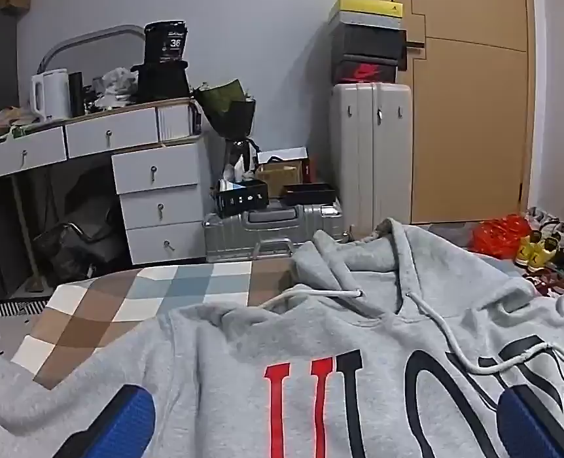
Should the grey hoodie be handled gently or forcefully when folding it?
Gently
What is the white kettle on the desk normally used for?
Boiling water
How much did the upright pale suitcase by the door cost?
I can't tell its price from the photo.
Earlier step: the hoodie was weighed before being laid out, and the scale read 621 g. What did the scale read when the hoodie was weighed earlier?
The scale read 621 g.
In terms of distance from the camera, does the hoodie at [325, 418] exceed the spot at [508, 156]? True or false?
False.
